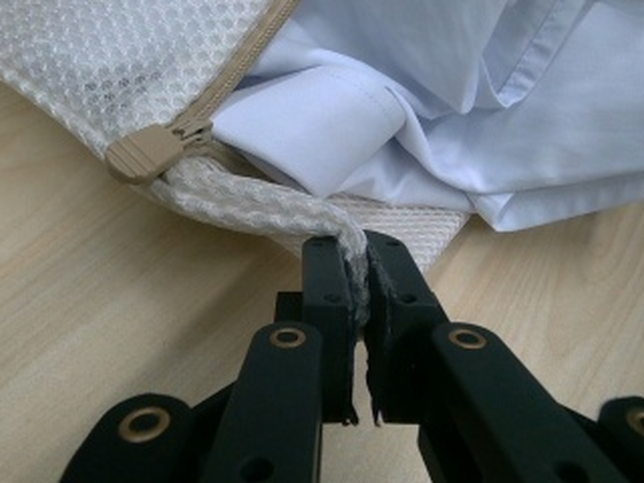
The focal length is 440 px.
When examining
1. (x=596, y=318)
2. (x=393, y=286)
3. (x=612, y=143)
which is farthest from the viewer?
(x=596, y=318)

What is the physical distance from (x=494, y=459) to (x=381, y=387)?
0.096 ft

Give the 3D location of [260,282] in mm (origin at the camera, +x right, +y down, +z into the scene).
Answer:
(-20, 13, 139)

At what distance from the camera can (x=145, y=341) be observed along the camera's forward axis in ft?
0.401

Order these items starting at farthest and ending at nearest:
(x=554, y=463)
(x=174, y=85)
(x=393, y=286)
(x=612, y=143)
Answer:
(x=612, y=143)
(x=174, y=85)
(x=393, y=286)
(x=554, y=463)

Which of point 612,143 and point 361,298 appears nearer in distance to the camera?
point 361,298

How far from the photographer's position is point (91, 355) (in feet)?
0.385

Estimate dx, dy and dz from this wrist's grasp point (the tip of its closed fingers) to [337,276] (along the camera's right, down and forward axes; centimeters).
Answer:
(-0.5, 0.0, -3.0)

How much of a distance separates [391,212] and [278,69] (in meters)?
0.059

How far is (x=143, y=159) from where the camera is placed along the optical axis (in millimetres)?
83

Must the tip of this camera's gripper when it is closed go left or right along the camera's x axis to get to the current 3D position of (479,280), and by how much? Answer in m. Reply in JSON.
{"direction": "right", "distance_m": 0.049}

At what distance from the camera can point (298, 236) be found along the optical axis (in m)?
0.098

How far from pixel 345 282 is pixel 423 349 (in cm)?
1.8

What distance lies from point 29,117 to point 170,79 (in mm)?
80

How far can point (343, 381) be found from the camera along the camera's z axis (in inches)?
2.96

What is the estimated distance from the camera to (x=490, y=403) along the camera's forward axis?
0.056 m

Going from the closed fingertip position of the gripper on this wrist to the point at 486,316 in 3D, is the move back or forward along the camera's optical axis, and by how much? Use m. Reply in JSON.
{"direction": "forward", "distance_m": 0.039}

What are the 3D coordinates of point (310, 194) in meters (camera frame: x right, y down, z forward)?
(-0.003, -0.011, 0.105)

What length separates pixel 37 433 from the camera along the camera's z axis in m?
0.106

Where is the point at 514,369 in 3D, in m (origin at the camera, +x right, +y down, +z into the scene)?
(0.027, 0.018, 0.062)

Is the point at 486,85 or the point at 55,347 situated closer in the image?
the point at 55,347

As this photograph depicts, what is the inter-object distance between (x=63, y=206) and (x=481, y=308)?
144mm

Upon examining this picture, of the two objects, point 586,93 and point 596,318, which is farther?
point 596,318

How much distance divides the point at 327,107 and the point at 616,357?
134 mm

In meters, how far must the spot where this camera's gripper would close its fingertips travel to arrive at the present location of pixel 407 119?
0.047

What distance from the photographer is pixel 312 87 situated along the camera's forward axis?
0.118 meters

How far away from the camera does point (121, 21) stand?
0.114 meters
